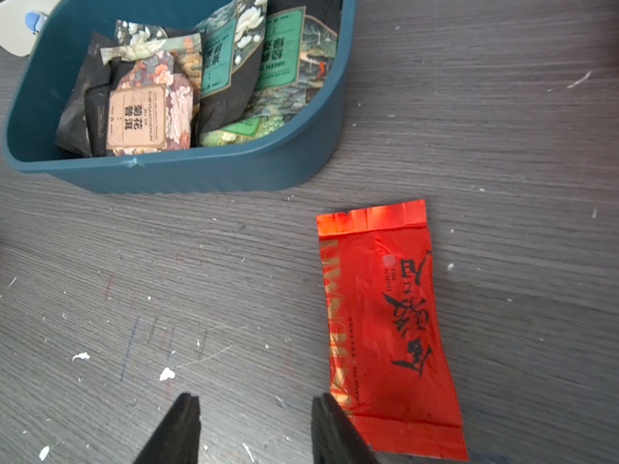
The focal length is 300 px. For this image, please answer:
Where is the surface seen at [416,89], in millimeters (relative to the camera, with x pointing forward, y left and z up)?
(198, -63, 81)

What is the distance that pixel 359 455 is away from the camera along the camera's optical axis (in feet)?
0.238

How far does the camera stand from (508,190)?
0.555ft

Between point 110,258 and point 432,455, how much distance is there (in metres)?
0.228

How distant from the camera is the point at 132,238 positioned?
0.696ft

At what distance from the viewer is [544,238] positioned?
0.525ft

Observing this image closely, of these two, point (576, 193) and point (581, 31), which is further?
point (581, 31)

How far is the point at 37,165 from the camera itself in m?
0.163

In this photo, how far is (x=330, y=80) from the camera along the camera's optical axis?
5.18 inches

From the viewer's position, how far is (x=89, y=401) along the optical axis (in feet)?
0.591

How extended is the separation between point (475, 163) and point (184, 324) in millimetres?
189

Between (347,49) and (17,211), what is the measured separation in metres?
0.327

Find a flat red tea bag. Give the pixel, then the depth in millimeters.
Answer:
(386, 336), 148 millimeters

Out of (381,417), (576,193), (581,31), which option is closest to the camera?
(381,417)

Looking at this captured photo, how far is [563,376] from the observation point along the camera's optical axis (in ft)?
0.469

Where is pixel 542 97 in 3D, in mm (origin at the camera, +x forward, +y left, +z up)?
(180, -119, 66)

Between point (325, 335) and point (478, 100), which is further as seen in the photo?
point (478, 100)

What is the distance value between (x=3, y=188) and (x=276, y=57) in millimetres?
316
